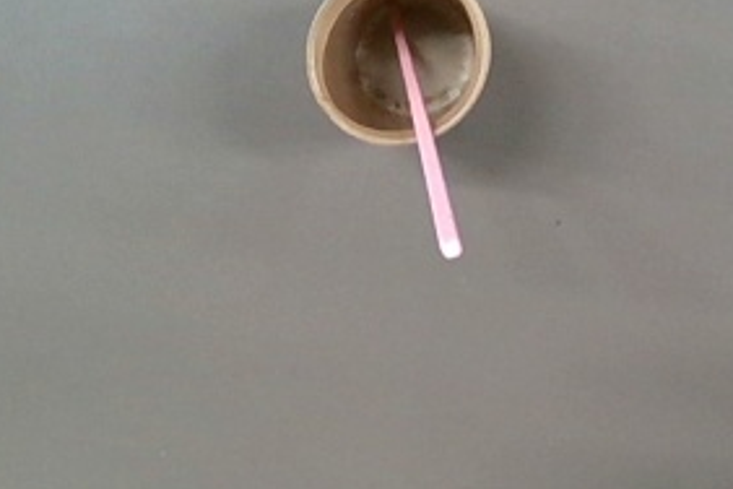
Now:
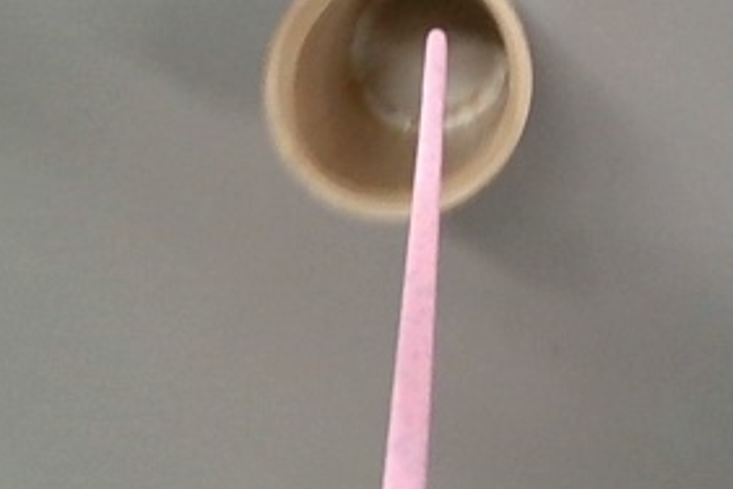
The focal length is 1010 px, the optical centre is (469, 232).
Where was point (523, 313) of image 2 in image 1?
[525, 209]
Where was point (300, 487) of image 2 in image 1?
[418, 414]
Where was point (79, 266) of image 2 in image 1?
[195, 309]
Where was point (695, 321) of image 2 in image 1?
[651, 162]
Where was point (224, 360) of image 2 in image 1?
[325, 336]
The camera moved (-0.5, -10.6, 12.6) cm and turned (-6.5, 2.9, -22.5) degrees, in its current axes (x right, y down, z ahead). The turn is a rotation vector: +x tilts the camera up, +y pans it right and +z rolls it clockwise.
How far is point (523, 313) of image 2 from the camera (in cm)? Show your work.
Match in image 1: (525, 209)
Lens distortion: small
Corrected for the turn = (525, 209) rotated by (6.5, -2.9, 22.5) degrees = (502, 110)
Parallax in y = 110 - 313 = -203 px
Pixels from centre = 110 - 232 = -122 px
Depth = (focal length * move down - pixels from centre * move ahead) / parallax = (1010 * (-10.6) - (-122) * 12.6) / (-203) = (-10706 - (-1537.2)) / (-203) = -9168.8 / (-203) = 45.2 cm
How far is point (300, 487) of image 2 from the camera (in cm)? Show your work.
Match in image 1: (418, 414)
Lens distortion: small
Corrected for the turn = (418, 414) rotated by (6.5, -2.9, 22.5) degrees = (325, 258)
Parallax in y = 258 - 487 = -229 px
Pixels from centre = 258 - 232 = 26 px
Depth = (focal length * move down - pixels from centre * move ahead) / parallax = (1010 * (-10.6) - 26 * 12.6) / (-229) = (-10706 - 327.6) / (-229) = -11033.6 / (-229) = 48.2 cm
